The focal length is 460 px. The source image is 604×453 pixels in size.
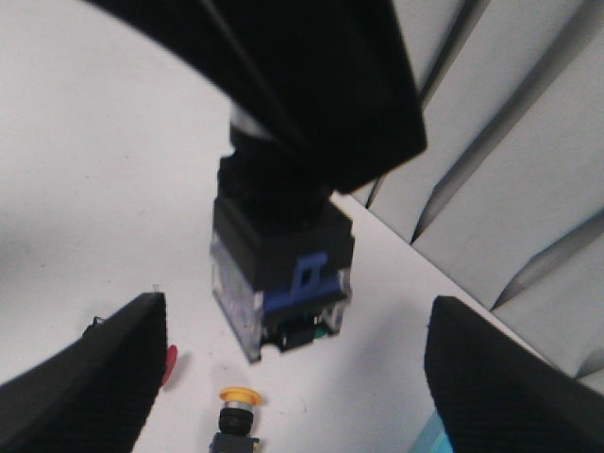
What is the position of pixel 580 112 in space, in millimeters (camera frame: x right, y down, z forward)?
(243, -89, 404)

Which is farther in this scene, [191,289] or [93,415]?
[191,289]

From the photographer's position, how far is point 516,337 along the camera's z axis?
0.58 meters

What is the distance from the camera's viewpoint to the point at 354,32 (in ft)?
0.29

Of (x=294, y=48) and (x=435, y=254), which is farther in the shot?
(x=435, y=254)

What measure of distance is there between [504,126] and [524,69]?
6.3 centimetres

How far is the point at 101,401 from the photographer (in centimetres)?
8.3

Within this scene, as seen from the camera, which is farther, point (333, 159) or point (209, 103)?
point (209, 103)

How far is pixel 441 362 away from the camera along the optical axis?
0.410 feet

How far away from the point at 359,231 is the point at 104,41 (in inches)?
18.21

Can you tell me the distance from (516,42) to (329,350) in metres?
0.35

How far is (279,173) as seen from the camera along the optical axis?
144 millimetres

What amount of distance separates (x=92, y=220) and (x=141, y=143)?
13.2cm

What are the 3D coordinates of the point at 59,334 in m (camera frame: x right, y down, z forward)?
(-0.214, 0.106, 0.419)

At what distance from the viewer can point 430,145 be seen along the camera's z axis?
52.6cm

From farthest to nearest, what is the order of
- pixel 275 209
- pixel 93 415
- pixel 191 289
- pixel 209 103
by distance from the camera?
pixel 209 103, pixel 191 289, pixel 275 209, pixel 93 415

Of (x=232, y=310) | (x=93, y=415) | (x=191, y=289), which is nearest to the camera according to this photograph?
(x=93, y=415)

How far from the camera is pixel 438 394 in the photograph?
0.12 m

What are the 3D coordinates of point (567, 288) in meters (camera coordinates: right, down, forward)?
(0.286, 0.077, 0.500)

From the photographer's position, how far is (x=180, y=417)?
40.6cm

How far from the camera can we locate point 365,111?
101mm

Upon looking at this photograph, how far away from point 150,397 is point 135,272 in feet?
1.30

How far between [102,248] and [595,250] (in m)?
0.49
